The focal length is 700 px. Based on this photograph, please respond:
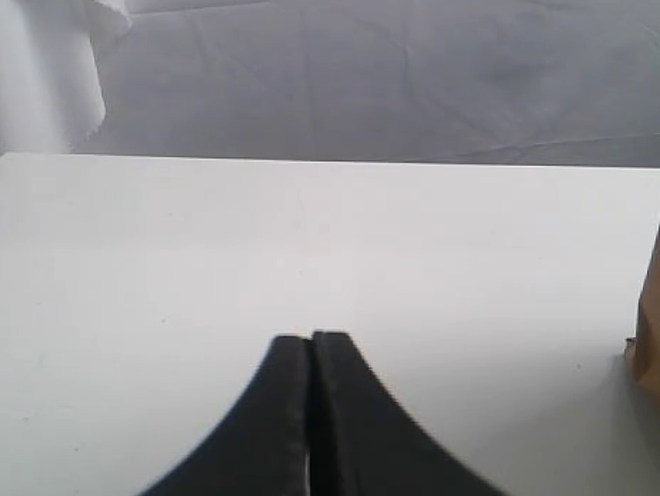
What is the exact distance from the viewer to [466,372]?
407 millimetres

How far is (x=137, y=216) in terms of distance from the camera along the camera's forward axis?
1.899ft

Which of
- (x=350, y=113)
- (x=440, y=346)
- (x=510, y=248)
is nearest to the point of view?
(x=440, y=346)

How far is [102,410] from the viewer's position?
1.268ft

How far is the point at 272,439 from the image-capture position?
82 millimetres

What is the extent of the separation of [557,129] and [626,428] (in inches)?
26.49

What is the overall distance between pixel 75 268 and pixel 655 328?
382mm

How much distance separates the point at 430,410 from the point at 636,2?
0.73 metres

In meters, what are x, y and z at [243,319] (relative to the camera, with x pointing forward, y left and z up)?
(0.456, 0.056, -0.046)

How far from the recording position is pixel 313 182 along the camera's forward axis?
0.63m

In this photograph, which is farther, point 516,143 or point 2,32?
point 516,143

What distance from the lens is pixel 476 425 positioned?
1.222 ft

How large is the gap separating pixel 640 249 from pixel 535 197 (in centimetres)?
9.7

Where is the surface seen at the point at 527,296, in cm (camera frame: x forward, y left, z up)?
(47.3, -13.1, -3.2)

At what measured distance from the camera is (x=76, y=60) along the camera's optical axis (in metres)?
0.87

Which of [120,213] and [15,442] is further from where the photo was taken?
[120,213]

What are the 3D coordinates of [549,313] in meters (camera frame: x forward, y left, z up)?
(0.456, -0.139, -0.042)

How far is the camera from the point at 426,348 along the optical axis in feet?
1.40

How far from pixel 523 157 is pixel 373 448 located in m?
0.96

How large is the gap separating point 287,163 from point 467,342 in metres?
0.30

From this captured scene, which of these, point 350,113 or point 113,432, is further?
point 350,113

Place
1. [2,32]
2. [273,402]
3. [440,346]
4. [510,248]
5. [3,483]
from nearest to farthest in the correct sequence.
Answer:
[273,402], [3,483], [440,346], [510,248], [2,32]

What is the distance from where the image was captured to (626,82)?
944mm
